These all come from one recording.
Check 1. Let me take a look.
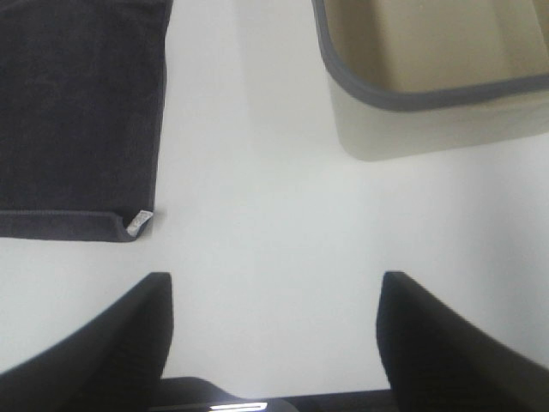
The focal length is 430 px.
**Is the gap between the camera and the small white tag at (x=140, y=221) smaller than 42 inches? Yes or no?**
Yes

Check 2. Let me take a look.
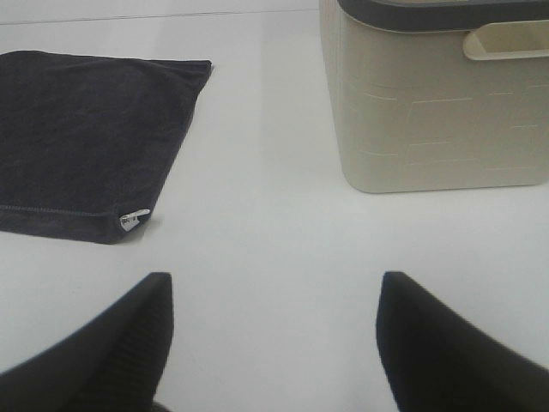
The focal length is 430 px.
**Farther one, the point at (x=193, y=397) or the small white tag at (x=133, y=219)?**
The small white tag at (x=133, y=219)

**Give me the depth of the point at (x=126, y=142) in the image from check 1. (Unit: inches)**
Approx. 18.4 inches

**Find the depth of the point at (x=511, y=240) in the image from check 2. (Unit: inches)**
Approx. 16.1 inches

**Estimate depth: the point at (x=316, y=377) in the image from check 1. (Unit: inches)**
Approx. 15.5 inches

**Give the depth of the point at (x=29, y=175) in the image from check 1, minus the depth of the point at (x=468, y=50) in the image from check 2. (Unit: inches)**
6.9 inches

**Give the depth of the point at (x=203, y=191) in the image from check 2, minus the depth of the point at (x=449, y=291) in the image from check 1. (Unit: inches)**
2.7 inches

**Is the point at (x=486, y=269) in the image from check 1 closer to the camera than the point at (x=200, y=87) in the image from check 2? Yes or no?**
Yes

